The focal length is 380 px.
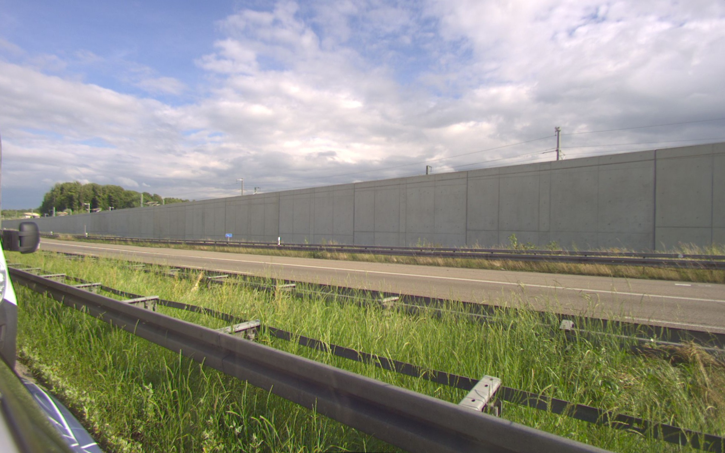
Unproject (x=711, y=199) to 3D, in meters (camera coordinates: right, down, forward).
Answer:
(16.65, -1.18, 17.71)

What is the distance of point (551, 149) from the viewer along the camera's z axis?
40.9 m

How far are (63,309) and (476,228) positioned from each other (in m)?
23.1

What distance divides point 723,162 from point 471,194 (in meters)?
12.2

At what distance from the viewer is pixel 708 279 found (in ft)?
43.0

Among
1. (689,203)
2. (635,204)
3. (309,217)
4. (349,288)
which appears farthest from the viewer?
(309,217)

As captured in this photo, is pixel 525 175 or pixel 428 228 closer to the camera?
pixel 525 175

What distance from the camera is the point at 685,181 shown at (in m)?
18.3

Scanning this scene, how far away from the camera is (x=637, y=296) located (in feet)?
31.6

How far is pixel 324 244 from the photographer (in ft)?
91.9

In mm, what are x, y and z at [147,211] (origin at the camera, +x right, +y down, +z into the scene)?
(-32685, -2017, 58814)

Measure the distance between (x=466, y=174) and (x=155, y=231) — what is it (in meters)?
49.0

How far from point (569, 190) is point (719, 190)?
6212mm

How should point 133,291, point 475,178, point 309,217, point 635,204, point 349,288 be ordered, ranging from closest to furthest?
point 133,291 < point 349,288 < point 635,204 < point 475,178 < point 309,217

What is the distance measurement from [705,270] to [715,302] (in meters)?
6.33

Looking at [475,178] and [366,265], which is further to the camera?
[475,178]

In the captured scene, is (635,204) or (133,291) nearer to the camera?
(133,291)

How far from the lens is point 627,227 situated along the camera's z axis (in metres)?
19.7

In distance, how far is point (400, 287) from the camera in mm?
11204

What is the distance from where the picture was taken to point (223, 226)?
147ft

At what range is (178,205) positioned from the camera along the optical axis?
52.2 meters

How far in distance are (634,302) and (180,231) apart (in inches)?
2072

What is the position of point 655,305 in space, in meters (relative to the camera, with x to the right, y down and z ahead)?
(6.63, 1.73, 8.35)
